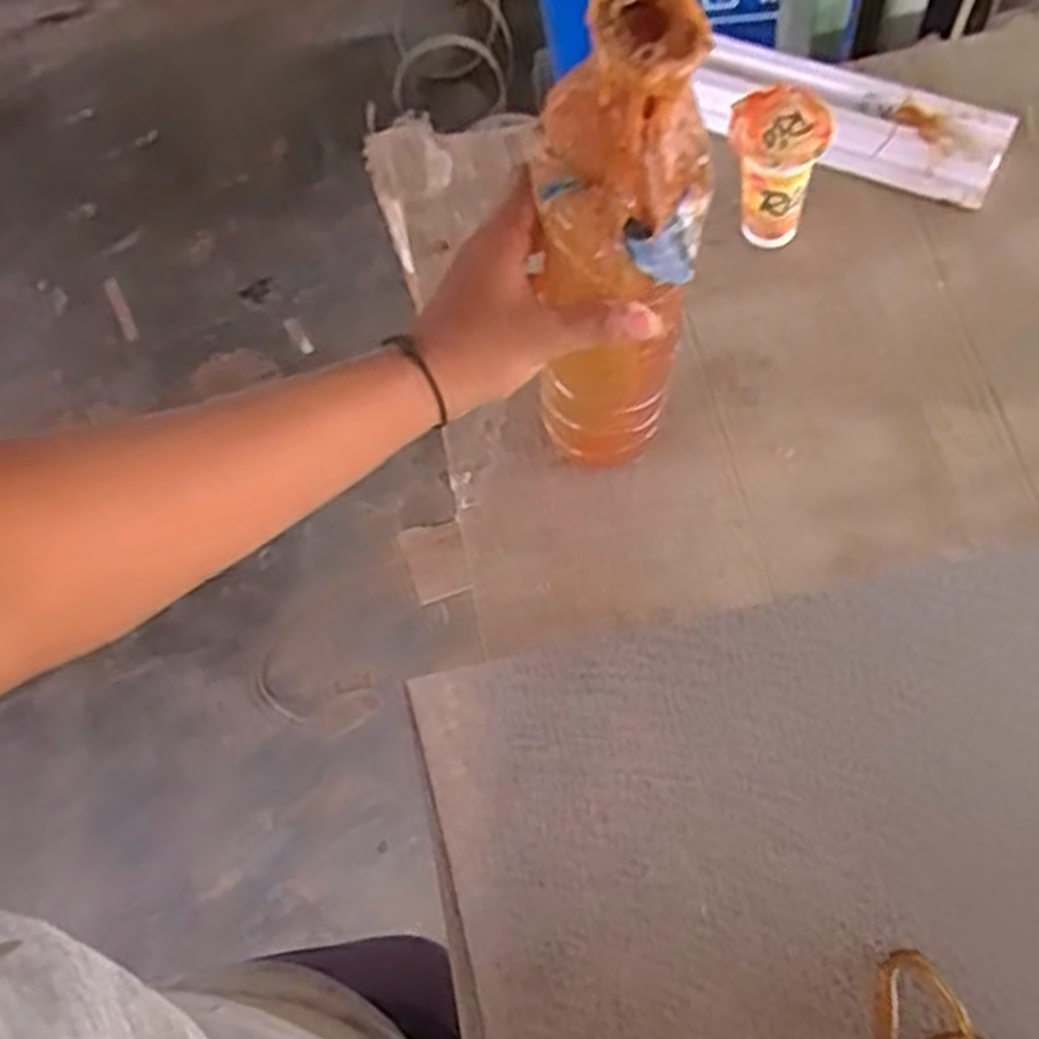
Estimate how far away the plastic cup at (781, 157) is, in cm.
67.6
